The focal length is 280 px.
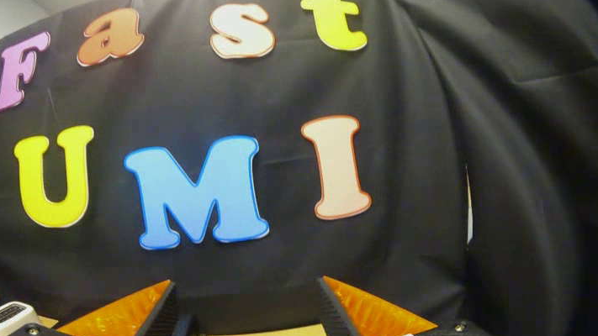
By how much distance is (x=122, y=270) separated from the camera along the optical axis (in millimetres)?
568

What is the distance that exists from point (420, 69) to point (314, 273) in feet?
2.45

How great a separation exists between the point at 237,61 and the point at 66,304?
3.263 ft

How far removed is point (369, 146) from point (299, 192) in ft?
0.80

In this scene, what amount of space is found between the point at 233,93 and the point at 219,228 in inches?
15.67

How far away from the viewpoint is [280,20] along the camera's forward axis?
711 millimetres

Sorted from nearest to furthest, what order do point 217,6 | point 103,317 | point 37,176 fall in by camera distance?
point 103,317, point 37,176, point 217,6

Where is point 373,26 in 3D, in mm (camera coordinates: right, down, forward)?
(278, -529, 770)

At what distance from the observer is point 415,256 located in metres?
0.71

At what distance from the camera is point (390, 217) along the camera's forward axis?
2.398 ft

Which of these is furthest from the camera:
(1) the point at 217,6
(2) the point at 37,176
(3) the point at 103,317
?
(1) the point at 217,6

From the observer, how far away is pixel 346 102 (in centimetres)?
72.7

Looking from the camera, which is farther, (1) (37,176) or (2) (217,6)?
(2) (217,6)

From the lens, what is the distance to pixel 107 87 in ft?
1.90

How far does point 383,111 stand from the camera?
74.4 cm

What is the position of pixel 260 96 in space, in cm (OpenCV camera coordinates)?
(-9.6, -21.4, 67.7)

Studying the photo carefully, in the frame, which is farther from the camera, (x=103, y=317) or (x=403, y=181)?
(x=403, y=181)

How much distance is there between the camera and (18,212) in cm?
46.4

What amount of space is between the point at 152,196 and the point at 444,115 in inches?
33.72

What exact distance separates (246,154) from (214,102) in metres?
0.18

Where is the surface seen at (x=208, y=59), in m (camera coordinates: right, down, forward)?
(-0.236, -0.344, 0.656)

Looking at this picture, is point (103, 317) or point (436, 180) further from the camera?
point (436, 180)

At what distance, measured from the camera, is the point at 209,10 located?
0.67 metres
